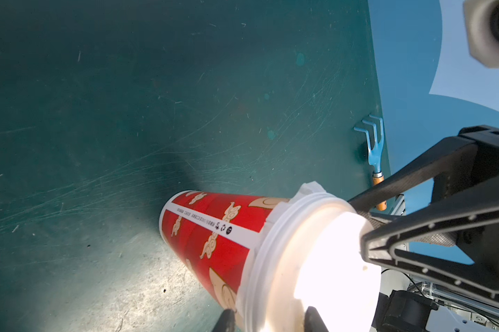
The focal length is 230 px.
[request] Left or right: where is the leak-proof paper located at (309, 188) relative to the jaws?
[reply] Right.
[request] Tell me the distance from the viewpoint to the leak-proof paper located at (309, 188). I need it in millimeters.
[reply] 120 mm.
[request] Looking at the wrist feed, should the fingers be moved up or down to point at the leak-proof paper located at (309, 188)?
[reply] Up.
